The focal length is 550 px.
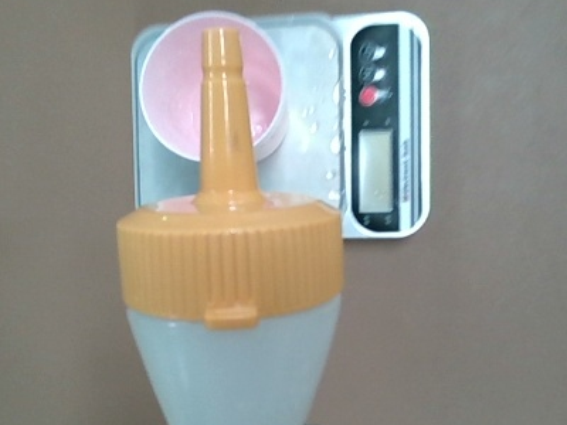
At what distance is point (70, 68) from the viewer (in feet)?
1.421

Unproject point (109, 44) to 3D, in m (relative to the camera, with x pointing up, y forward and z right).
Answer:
(0.127, 0.429, -0.132)

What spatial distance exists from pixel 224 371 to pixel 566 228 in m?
0.339

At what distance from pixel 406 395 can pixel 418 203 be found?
140 mm

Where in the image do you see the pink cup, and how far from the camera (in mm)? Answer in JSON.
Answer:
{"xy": [167, 94], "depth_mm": 295}

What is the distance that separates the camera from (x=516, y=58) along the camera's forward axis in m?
0.384

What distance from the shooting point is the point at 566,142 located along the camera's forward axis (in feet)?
1.239

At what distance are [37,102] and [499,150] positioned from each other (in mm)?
349

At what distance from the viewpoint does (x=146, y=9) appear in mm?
425

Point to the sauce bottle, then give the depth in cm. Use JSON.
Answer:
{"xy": [234, 384], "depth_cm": 10.9}

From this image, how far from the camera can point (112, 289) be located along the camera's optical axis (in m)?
0.423

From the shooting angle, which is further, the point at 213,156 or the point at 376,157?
the point at 376,157

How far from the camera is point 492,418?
37.8 centimetres

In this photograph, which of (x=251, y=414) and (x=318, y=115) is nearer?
(x=251, y=414)

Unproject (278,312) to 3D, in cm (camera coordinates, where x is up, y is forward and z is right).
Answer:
(-2.0, 10.7, -0.1)

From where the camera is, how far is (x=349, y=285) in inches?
15.61

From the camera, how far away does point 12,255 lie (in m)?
0.436

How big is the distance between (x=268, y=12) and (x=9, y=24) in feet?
0.678

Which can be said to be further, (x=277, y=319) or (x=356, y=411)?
(x=356, y=411)
